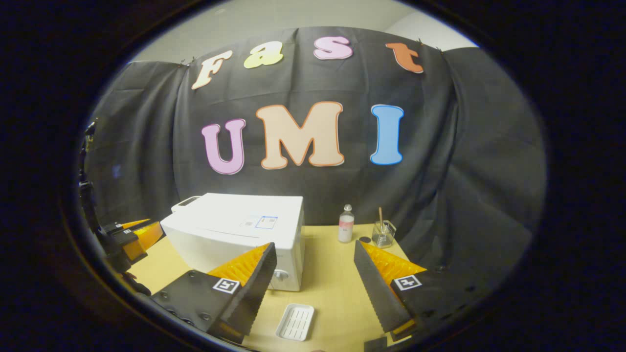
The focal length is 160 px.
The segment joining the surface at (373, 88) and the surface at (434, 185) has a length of 629 mm.
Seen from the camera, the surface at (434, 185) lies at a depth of 657 mm.
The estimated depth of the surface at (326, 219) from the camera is 751 mm.
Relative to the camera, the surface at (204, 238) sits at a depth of 292 mm.
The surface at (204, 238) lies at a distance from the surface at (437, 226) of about 1104 mm.
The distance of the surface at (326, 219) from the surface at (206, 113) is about 892 mm.
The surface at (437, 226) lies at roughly 685 mm from the camera.
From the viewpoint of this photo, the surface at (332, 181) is 684 mm away.
